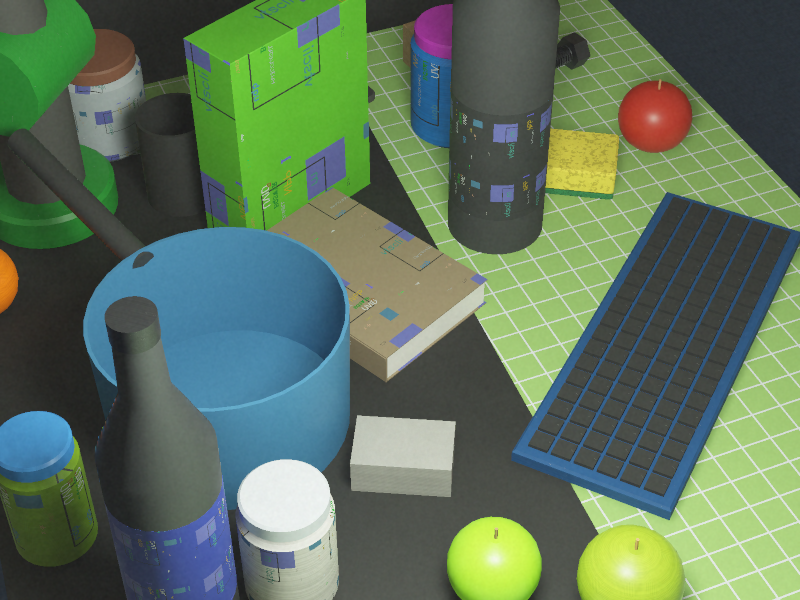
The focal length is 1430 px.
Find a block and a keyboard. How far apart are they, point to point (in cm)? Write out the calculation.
Block: pixel (403, 456), depth: about 108.6 cm
Keyboard: pixel (660, 355), depth: about 118.3 cm
Offset in the image plane: about 22.5 cm
Depth offset = 118.3 - 108.6 = 9.7 cm
Distance = sqrt(offset in the image plane^2 + depth offset^2) = sqrt(22.5^2 + 9.7^2) = 24.5 cm
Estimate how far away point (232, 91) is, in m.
1.166
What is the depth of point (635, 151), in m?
1.411
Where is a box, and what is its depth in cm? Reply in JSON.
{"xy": [279, 107], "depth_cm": 122.0}
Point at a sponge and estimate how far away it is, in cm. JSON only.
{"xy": [582, 164], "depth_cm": 134.7}
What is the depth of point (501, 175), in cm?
123.9
